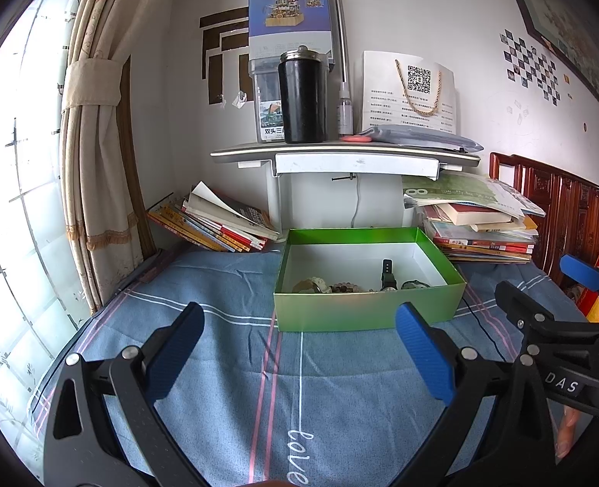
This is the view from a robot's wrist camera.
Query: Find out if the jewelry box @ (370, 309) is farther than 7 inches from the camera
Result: yes
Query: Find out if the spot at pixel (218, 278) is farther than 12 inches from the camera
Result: yes
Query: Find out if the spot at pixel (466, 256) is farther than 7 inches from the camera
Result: yes
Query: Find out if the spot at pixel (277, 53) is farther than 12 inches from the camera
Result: yes
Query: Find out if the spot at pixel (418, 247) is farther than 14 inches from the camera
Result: yes
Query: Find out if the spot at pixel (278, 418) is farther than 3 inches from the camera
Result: yes
